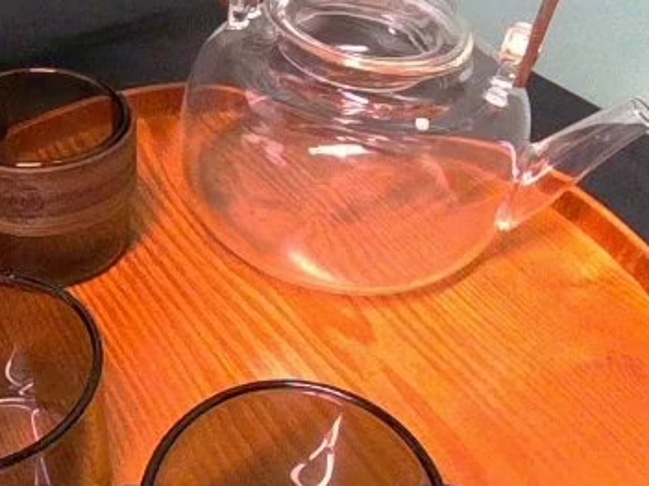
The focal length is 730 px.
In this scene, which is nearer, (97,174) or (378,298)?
(97,174)

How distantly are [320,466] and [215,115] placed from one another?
0.14 metres

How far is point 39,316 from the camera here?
0.674ft

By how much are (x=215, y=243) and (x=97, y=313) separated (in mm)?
62

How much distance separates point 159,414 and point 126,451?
0.02 meters

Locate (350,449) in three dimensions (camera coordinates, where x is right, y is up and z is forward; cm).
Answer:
(0.6, -5.3, 18.4)

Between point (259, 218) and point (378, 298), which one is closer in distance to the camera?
point (259, 218)

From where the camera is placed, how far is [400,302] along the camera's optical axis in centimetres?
29.9

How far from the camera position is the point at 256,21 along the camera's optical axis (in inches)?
11.07

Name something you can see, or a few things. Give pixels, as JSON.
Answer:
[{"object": "smoky glass", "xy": [293, 485]}]

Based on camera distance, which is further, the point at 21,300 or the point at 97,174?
the point at 97,174

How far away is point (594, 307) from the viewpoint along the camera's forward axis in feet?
1.03

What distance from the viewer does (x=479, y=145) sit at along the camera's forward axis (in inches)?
10.79

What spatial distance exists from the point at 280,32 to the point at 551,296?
0.513 feet

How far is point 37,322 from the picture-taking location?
20.8 centimetres

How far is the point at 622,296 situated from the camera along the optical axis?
1.052 ft

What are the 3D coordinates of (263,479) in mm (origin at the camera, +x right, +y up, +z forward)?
(-16, -63, 191)

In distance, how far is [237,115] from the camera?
0.882 ft
